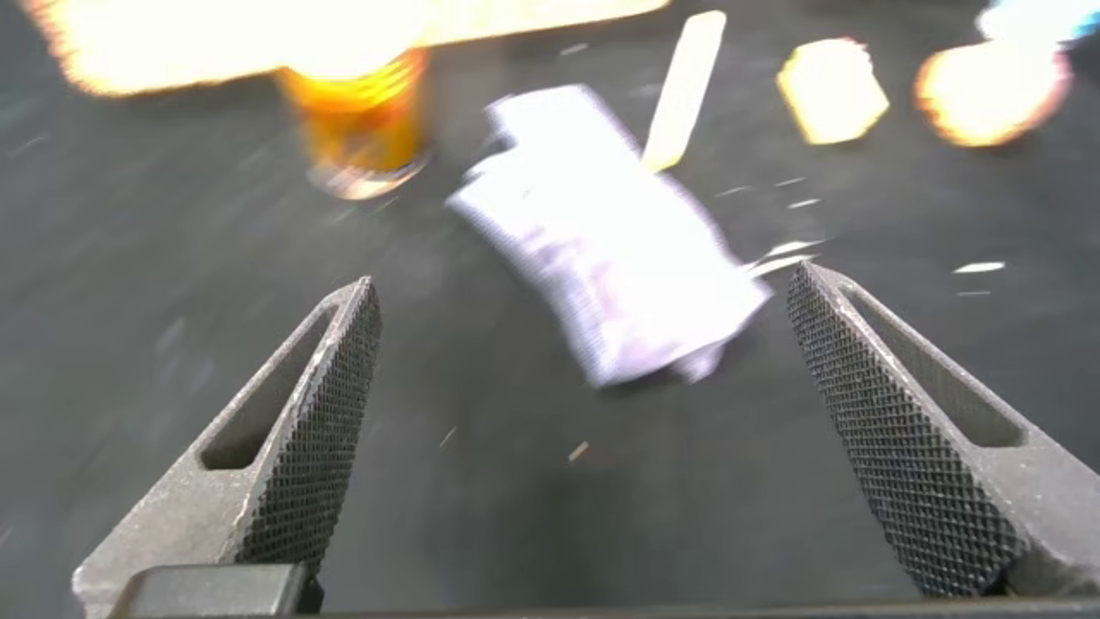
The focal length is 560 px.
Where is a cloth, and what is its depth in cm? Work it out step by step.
Pixel: (609, 238)
Endpoints: (494, 103), (709, 374)
Size in the image = sqrt((709 - 494)**2 + (374 - 103)**2) = 346 px
Physical size ~ 20.8 cm
Distance = focal length * physical size / size in the image = 560 * 20.8 / 346 = 33.7 cm
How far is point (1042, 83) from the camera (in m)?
0.389
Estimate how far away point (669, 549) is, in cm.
26.7
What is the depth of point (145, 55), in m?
0.312
